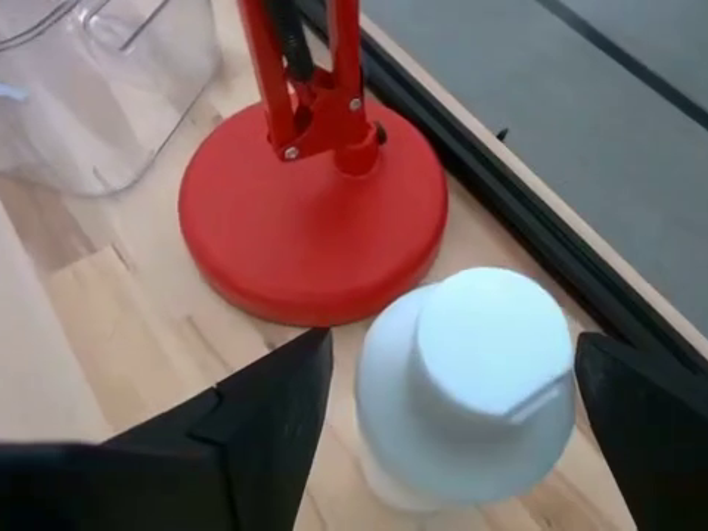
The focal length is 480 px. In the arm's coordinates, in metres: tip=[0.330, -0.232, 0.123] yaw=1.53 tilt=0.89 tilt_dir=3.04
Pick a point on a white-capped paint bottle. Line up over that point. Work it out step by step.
White-capped paint bottle: at (465, 407)
Going straight down, the gripper lands at: (458, 349)
Offset right in the image ≈ -0.001 m
Offset up in the image ≈ -0.016 m
Image right, in the arm's axes = (cos(yaw), sin(yaw)) = (cos(1.53), sin(1.53)) = (0.041, 0.999)
Image up, in the arm's axes = (-sin(yaw), cos(yaw)) = (-0.999, 0.041)
Move = offset right * image right + offset up * image up = -0.001 * (0.041, 0.999) + (-0.016) * (-0.999, 0.041) = (0.016, -0.002) m
Goal = tip + move = (0.330, -0.232) + (0.016, -0.002) = (0.346, -0.234) m
Length of the move = sqrt(0.016^2 + (-0.002)^2) = 0.016 m
Lined up before moving (within 0.02 m)? 0.016 < 0.02, so yes
